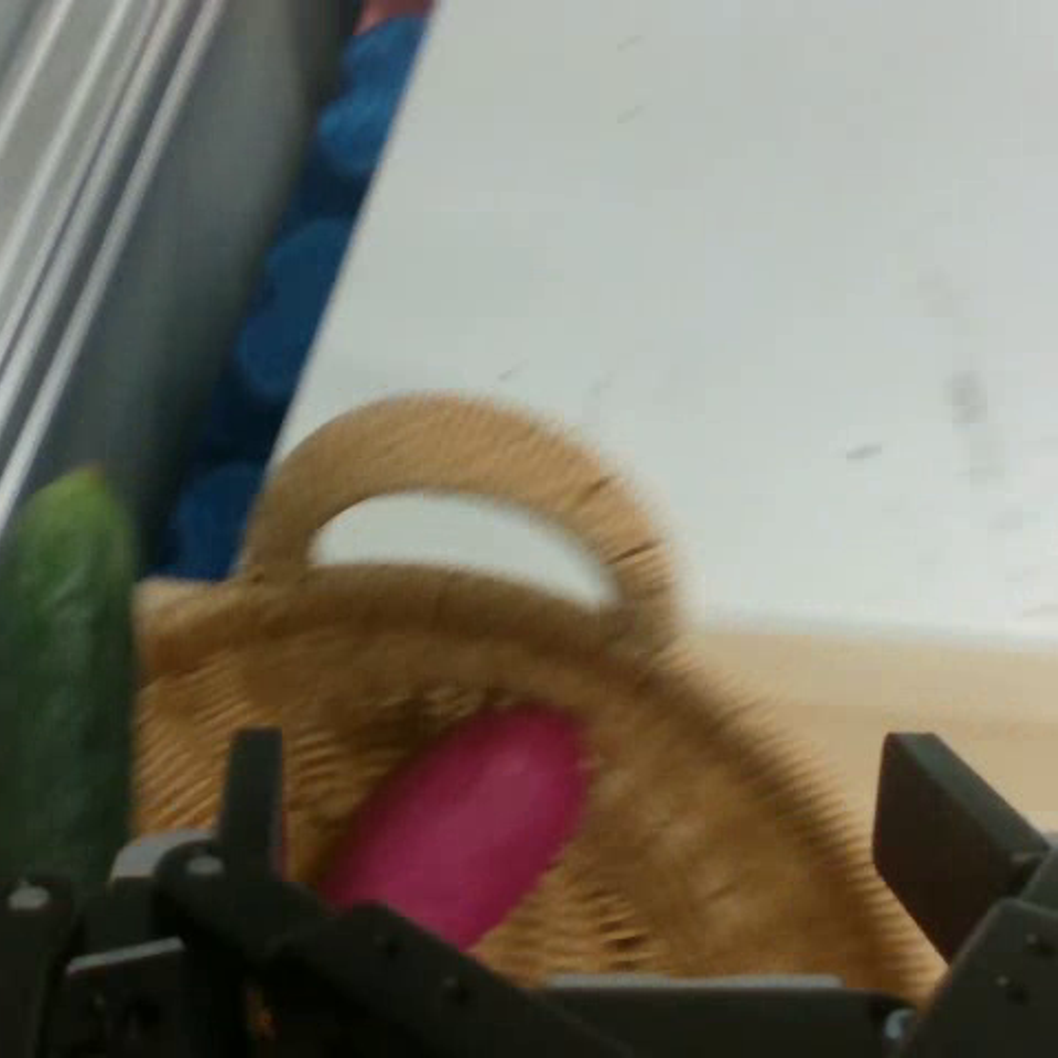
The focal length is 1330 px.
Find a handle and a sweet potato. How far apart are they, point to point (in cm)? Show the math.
Handle: at (468, 450), depth ≈ 29.4 cm
Sweet potato: at (468, 821), depth ≈ 32.6 cm
Offset in the image plane ≈ 8.9 cm
Depth offset = 32.6 - 29.4 = 3.2 cm
Straight-line distance = √(offset in the image plane² + depth offset²) = √(8.9² + 3.2²) = 9.5 cm
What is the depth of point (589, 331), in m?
0.456
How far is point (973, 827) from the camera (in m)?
0.146
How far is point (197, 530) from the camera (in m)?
0.677
